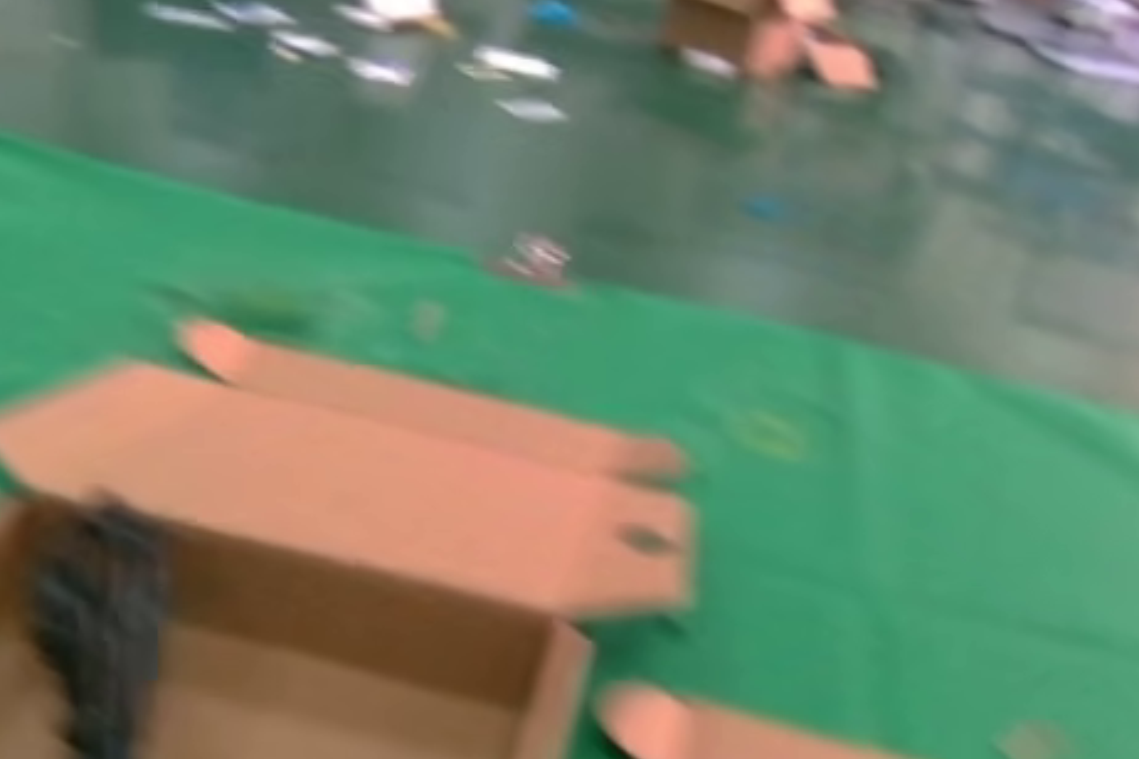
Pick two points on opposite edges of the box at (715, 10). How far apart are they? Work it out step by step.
Real span ≈ 60.2 cm
Edges: (666, 0), (804, 29)
Span in pixels = √((804 − 666)² + (29 − 0)²) = 141 px
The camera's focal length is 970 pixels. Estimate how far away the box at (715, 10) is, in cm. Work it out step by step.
Depth = focal length × real span ÷ span in pixels = 970 × 60.2 ÷ 141 = 414.1 cm
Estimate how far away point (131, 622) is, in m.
0.357
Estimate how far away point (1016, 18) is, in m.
6.107
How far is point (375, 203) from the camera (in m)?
2.763
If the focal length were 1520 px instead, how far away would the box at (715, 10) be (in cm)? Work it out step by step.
Depth = focal length × real span ÷ span in pixels = 1520 × 60.2 ÷ 141 = 649.0 cm
